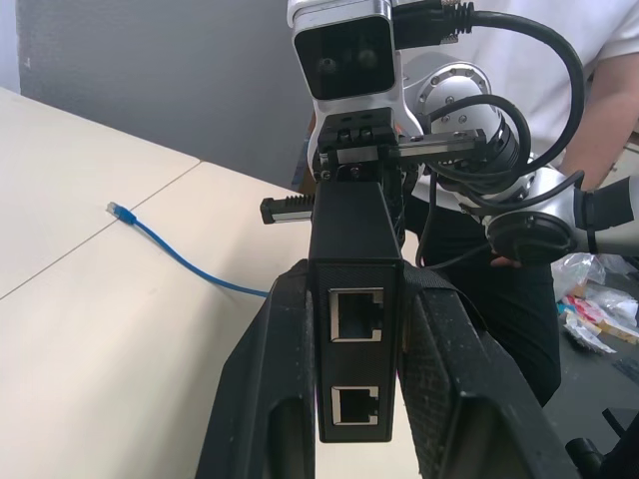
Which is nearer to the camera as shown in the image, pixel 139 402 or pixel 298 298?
pixel 298 298

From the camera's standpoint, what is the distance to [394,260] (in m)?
0.083

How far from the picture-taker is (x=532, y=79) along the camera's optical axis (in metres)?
0.649

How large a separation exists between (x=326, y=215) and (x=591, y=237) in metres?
0.312

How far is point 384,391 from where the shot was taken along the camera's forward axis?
9.0 centimetres

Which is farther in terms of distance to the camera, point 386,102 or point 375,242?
point 386,102

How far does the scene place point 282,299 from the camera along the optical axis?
7.9 cm

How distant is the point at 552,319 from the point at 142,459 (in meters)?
0.779

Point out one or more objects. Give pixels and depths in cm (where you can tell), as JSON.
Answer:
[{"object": "box", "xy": [353, 249], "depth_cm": 8.7}, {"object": "person", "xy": [521, 324]}]

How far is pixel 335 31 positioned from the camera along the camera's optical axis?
0.165 metres

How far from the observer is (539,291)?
2.533ft

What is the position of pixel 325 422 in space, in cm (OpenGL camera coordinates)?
(0.1, -4.4, -9.4)

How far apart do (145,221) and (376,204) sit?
0.454m

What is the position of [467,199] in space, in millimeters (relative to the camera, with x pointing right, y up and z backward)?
(127, 35, -342)

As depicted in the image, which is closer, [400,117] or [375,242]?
[375,242]

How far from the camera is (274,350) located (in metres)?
0.065

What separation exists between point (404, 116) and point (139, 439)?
0.917ft

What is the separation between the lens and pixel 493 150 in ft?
0.943
